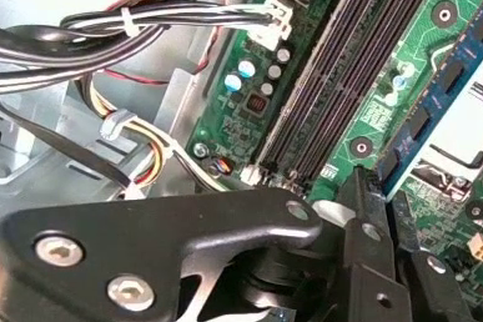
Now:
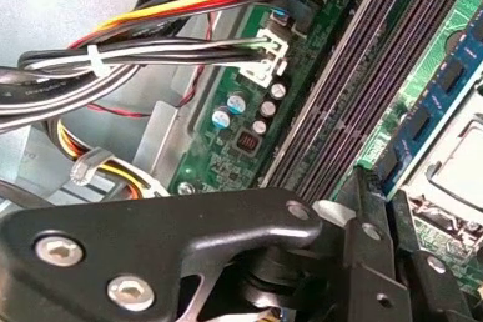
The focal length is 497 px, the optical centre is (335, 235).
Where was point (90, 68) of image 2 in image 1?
[123, 28]
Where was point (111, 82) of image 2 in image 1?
[140, 42]
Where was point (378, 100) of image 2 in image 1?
[372, 64]
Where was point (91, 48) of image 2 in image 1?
[124, 10]
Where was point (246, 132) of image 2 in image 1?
[255, 95]
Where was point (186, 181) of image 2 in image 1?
[201, 142]
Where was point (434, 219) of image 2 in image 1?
[425, 175]
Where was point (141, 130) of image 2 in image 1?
[160, 96]
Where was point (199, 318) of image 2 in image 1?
on the gripper
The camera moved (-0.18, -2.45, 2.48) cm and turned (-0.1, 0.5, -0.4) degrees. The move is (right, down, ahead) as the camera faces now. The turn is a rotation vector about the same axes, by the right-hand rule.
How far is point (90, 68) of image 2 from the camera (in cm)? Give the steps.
Same point in image 1: (123, 28)
Lens distortion: small
With the camera's turn undone = (123, 28) rotated by (0.1, -0.5, 0.4) degrees = (119, 25)
Disparity in y = 25 - 68 = -43 px
Pixels from centre = 25 - 235 = -210 px
Depth = (focal length * move down - pixels from centre * move ahead) / disparity = (497 * (-2.45) - (-210) * 2.48) / (-43) = (-1217.65 - (-520.8)) / (-43) = -696.85 / (-43) = 16.2 cm
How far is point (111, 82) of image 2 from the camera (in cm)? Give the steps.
Same point in image 1: (140, 42)
Lens distortion: small
With the camera's turn undone = (140, 42) rotated by (0.1, -0.5, 0.4) degrees = (136, 39)
Disparity in y = 39 - 82 = -43 px
Pixels from centre = 39 - 235 = -196 px
Depth = (focal length * move down - pixels from centre * move ahead) / disparity = (497 * (-2.45) - (-196) * 2.48) / (-43) = (-1217.65 - (-486.08)) / (-43) = -731.57 / (-43) = 17.0 cm
